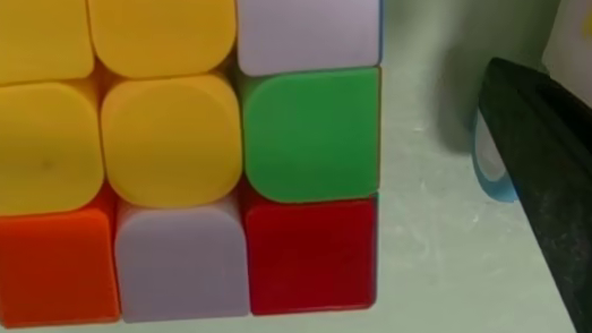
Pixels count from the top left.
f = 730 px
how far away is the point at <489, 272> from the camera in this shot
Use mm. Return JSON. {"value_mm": 181}
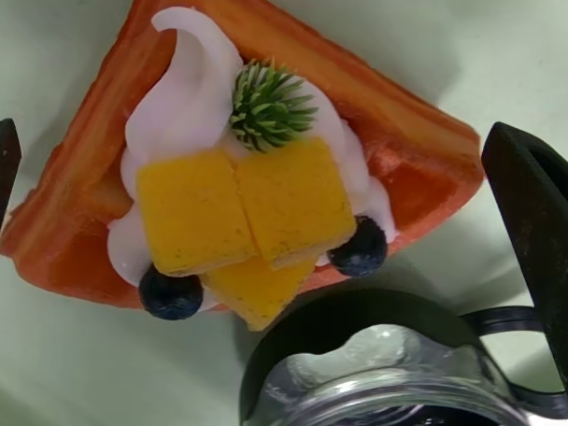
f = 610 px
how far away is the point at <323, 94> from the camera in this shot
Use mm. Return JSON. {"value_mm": 115}
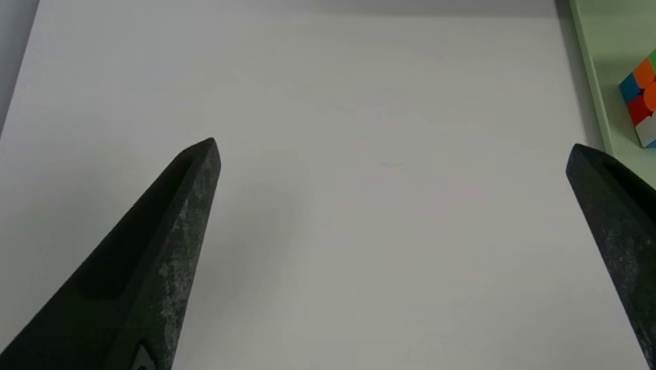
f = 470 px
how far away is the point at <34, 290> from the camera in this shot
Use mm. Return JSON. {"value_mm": 297}
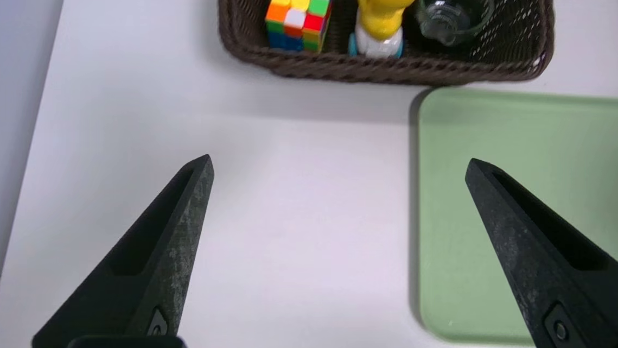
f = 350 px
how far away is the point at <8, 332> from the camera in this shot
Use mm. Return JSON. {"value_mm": 345}
